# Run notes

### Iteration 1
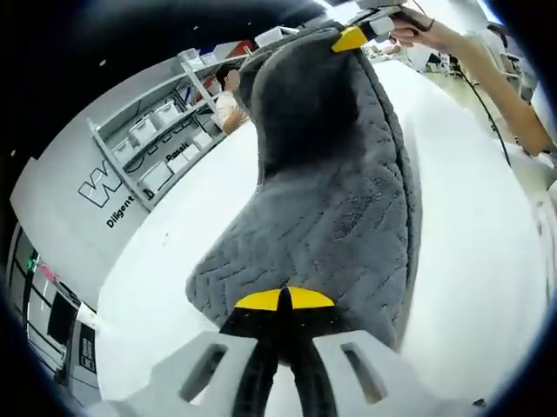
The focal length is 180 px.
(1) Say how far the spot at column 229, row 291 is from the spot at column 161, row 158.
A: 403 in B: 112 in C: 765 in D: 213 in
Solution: B
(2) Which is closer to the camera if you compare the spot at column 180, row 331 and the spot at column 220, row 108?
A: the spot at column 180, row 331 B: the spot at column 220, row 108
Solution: A
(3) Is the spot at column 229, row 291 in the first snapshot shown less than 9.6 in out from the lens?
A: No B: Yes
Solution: B
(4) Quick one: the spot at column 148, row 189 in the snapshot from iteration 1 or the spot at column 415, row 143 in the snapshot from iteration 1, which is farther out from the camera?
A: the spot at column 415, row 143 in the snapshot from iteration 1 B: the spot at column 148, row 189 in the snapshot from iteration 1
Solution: B

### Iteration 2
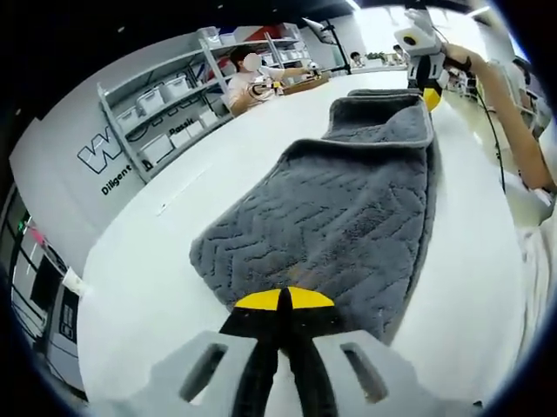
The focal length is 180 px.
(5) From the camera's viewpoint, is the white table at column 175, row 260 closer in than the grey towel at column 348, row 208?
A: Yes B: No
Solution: B
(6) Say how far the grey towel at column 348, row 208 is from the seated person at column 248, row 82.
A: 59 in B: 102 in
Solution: A
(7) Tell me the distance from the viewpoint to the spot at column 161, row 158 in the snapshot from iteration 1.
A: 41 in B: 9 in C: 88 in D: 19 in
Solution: C
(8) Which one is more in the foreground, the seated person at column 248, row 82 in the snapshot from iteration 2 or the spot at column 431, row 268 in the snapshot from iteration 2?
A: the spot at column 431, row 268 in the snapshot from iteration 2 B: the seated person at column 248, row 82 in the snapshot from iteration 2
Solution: A
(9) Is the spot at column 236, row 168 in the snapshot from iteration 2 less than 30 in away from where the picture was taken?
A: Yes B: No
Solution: A
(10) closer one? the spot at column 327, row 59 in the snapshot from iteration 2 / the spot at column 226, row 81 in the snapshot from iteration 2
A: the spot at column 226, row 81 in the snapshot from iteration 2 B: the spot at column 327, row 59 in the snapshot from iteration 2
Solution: A
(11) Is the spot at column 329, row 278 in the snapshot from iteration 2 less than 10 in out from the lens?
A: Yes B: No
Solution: A
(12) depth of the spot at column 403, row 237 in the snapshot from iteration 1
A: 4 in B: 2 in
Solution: A
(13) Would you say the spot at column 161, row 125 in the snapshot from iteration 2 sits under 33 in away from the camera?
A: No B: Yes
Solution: A
